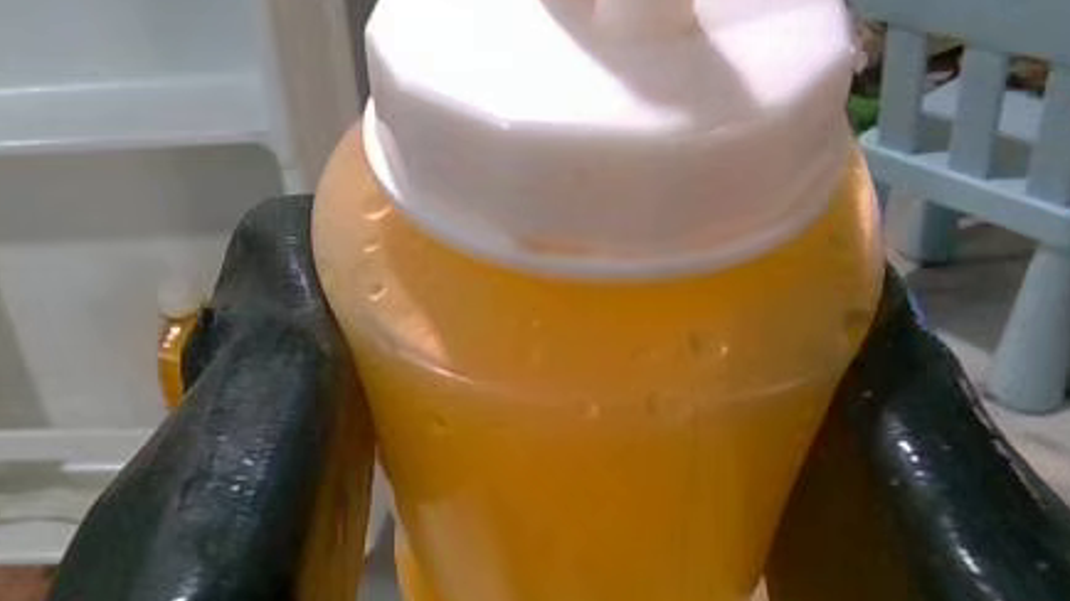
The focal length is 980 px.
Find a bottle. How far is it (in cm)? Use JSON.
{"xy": [602, 262], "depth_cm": 6.2}
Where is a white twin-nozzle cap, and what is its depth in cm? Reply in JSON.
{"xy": [612, 75], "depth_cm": 6.2}
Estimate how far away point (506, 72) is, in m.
0.063
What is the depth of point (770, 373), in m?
0.066
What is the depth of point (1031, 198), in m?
1.081
